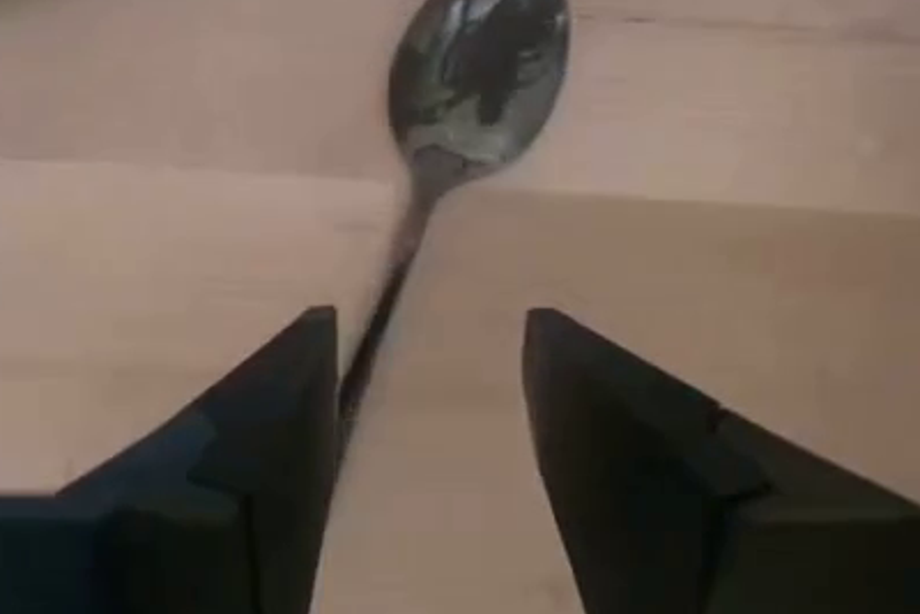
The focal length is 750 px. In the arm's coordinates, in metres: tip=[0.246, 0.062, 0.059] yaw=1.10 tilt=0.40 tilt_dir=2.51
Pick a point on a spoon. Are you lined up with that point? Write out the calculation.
Spoon: at (474, 60)
Spot straight below the gripper: (396, 299)
Offset right in the image ≈ 0.018 m
Offset up in the image ≈ 0.054 m
Image right, in the arm's axes = (cos(yaw), sin(yaw)) = (cos(1.10), sin(1.10)) = (0.454, 0.891)
Image up, in the arm's axes = (-sin(yaw), cos(yaw)) = (-0.891, 0.454)
Move = offset right × image right + offset up × image up = 0.018 × (0.454, 0.891) + 0.054 × (-0.891, 0.454) = (-0.040, 0.041) m
New position = tip + move = (0.246, 0.062) + (-0.040, 0.041) = (0.206, 0.103) m
Distance to move = √((-0.040)² + 0.041²) = 0.057 m
Lined up (within 0.02 m)? 0.057 ≥ 0.02, so no
